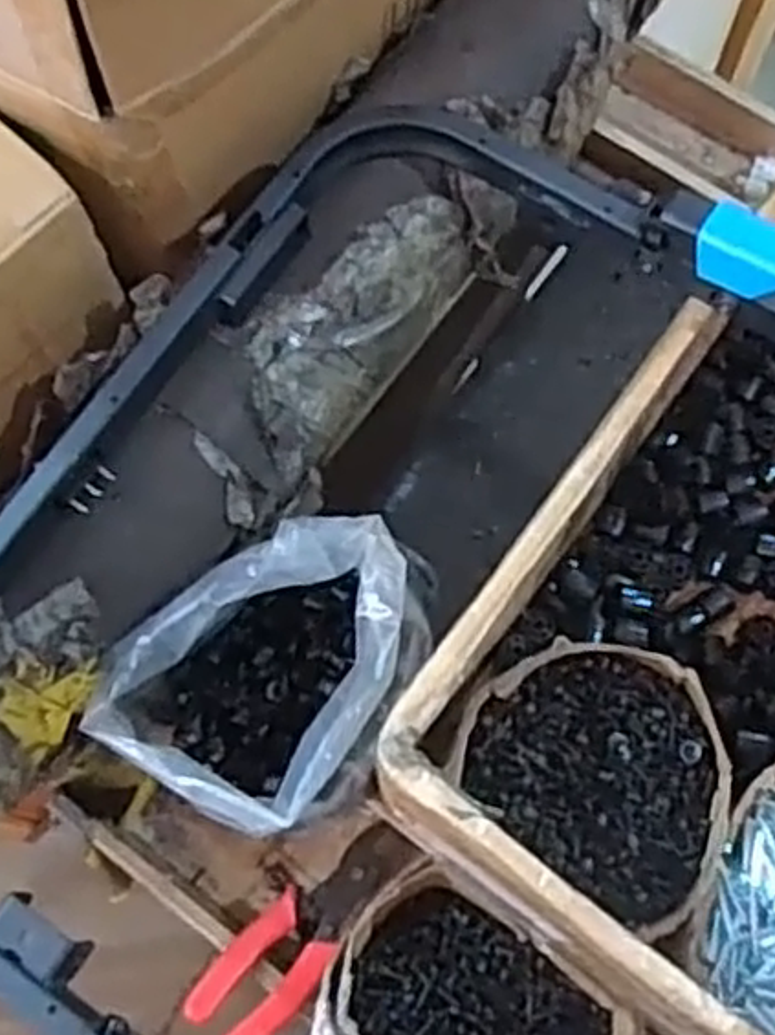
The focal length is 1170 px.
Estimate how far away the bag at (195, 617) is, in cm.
67.1
